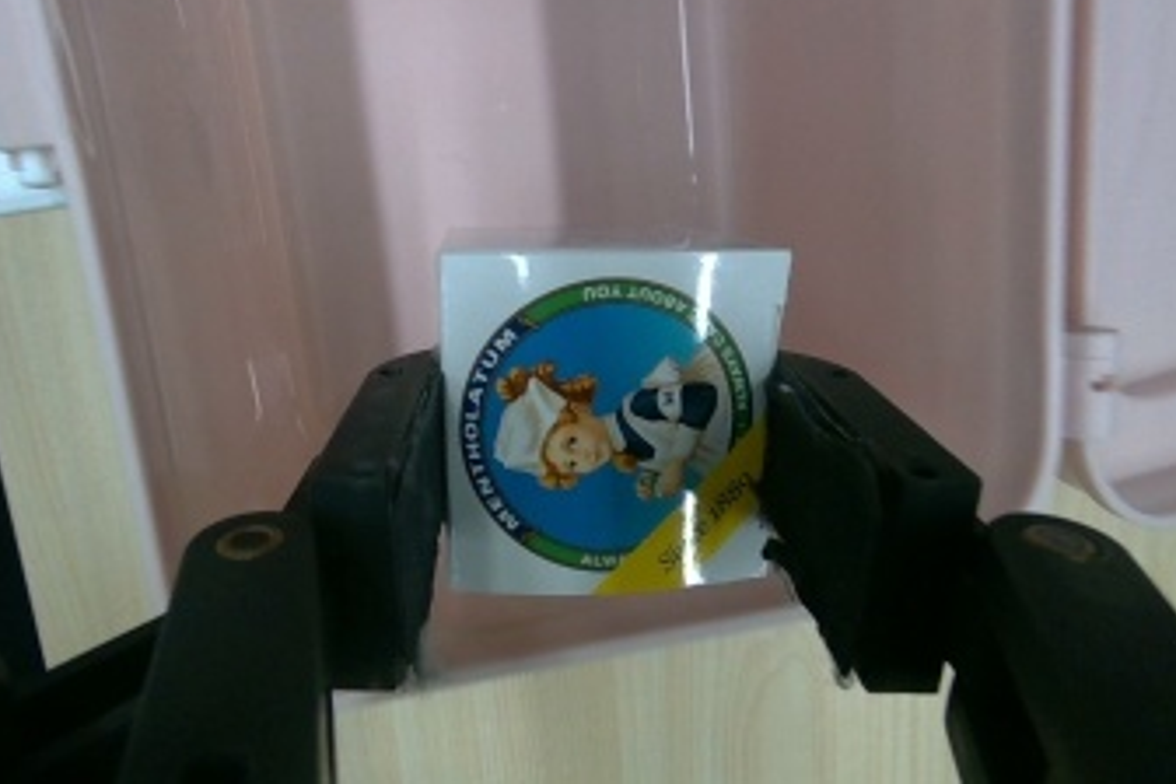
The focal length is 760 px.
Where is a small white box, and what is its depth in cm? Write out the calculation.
Position in the image: (607, 341)
Edges: (612, 594), (616, 251)
Apparent span = √((616 - 612)² + (594 - 251)²) = 343 px
True span ≈ 4.5 cm
Depth = focal length × true span / apparent span = 760 × 4.5 / 343 = 10.0 cm
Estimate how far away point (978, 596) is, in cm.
6.8
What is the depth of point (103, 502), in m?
0.24
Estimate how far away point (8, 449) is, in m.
0.23
